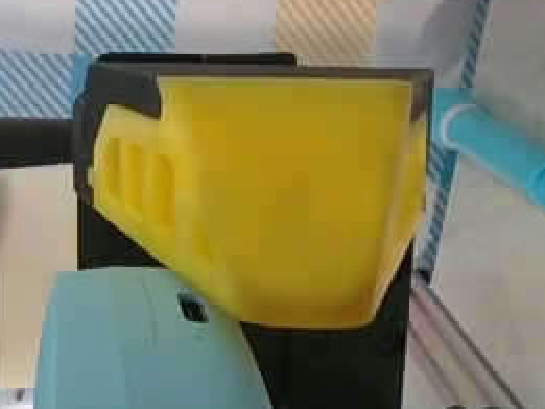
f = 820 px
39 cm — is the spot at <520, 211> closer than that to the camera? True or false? false
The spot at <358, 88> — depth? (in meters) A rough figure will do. roughly 0.10 m
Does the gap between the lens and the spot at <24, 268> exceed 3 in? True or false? true
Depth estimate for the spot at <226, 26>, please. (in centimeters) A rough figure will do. roughly 72 cm
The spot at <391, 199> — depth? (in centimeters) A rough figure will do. roughly 10 cm
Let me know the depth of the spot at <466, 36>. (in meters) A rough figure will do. roughly 0.76 m
